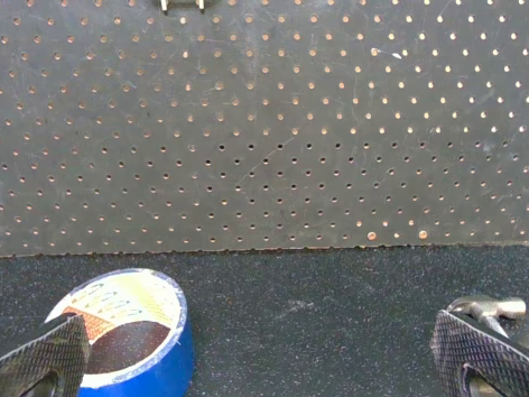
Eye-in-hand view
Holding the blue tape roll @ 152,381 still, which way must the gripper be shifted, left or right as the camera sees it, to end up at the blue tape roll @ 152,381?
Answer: Left
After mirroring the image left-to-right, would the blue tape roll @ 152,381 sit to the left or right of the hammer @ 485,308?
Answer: Right
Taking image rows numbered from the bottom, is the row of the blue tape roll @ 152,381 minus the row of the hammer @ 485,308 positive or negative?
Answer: Negative
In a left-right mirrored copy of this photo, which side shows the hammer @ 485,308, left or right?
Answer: Left
